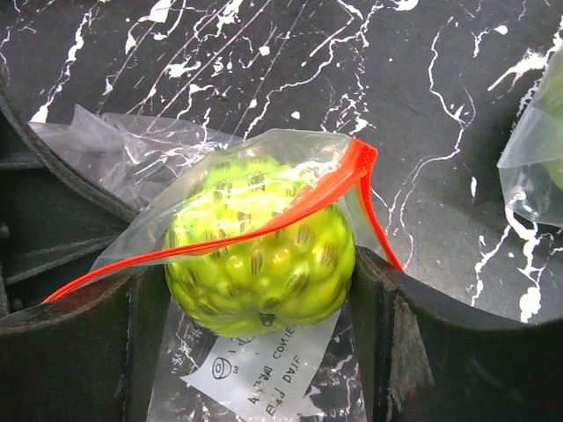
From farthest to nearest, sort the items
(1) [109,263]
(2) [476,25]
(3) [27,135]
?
(2) [476,25], (1) [109,263], (3) [27,135]

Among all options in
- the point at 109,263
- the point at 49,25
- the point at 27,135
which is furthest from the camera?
the point at 49,25

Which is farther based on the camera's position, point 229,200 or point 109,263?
point 109,263

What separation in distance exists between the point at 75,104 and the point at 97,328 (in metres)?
0.205

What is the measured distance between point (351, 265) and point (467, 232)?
90 mm

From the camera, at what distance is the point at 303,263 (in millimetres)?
112

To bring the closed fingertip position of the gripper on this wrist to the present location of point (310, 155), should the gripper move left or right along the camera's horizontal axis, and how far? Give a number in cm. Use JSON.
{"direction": "right", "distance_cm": 1.8}

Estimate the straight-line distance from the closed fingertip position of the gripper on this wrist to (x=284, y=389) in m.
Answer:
0.071

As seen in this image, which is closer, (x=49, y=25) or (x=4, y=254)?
(x=4, y=254)

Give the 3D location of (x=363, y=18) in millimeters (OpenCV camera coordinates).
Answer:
(49, -118, 206)

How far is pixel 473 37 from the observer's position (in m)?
0.194

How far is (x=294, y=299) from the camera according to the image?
11.5 cm

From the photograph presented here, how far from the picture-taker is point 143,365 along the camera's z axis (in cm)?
8.7

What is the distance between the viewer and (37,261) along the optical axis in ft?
0.415

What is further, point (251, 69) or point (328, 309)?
point (251, 69)

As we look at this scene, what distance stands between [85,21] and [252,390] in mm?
256

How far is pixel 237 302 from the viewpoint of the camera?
0.114m

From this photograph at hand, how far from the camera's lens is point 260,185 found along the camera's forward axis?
0.111 meters

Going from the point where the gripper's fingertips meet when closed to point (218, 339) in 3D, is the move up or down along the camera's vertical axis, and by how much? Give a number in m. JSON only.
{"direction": "down", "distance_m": 0.047}

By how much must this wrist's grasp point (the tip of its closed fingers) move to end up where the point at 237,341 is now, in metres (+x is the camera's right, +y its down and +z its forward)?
(-0.015, 0.048, 0.025)

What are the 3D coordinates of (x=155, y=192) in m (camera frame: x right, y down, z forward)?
(-0.073, -0.013, 0.198)

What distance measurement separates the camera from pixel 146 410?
8.9 cm

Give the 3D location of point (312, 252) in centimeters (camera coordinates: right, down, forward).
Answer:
(1.0, 1.2, 11.3)

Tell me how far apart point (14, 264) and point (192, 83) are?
0.139 metres

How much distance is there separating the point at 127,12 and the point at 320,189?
0.211 metres

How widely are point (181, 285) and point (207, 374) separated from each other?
78mm

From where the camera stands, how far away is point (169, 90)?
0.212m
